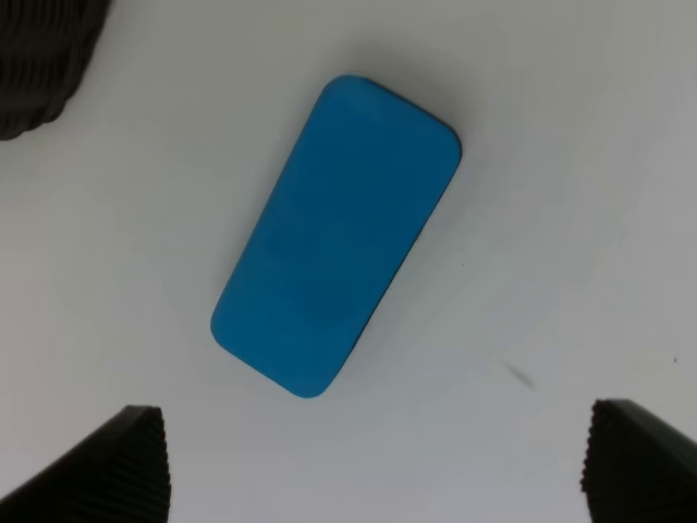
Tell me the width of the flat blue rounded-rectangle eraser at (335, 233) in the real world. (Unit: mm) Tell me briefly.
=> Roughly 51 millimetres.
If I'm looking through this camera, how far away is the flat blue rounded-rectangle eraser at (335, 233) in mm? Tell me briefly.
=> Close to 226 millimetres.
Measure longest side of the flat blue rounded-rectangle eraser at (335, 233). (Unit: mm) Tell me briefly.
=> It's 112 millimetres long.
